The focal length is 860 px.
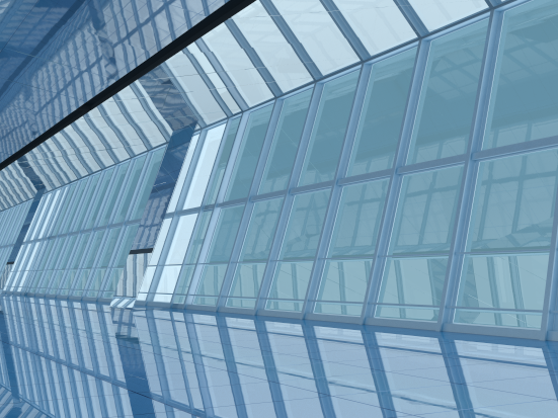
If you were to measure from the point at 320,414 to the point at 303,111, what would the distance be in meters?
36.8

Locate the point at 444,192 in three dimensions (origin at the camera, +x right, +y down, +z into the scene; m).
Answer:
(7.83, -0.72, 42.05)

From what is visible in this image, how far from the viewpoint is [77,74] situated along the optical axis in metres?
13.7

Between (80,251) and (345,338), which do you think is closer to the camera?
(345,338)

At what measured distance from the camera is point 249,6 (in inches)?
377

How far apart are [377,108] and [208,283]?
11.1 metres

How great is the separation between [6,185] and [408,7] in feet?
81.4

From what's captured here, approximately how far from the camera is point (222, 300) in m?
19.2

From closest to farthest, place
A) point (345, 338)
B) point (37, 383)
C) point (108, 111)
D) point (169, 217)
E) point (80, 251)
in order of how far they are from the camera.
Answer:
point (37, 383), point (345, 338), point (108, 111), point (169, 217), point (80, 251)

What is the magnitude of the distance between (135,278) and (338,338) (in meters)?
11.3

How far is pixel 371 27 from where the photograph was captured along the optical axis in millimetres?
12472

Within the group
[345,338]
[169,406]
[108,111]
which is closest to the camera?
[169,406]

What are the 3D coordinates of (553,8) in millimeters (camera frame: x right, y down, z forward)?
(15929, -11128, 48132)

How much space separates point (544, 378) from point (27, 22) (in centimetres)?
792

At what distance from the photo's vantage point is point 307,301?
1551 cm

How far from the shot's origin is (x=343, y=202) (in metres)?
39.4

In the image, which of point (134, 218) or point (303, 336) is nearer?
point (303, 336)

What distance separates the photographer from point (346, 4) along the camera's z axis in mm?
10413

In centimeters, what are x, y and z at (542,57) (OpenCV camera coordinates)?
(1471, -808, 4710)

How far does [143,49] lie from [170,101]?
5.40 m

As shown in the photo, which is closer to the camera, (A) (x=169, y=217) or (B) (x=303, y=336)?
(B) (x=303, y=336)

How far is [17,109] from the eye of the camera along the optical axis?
17.1 metres

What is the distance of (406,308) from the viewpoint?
40.0 metres
